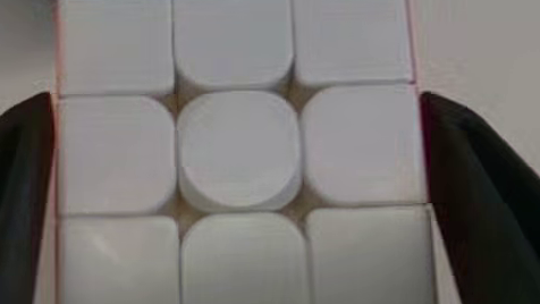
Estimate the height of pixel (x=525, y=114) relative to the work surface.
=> 0.0 in
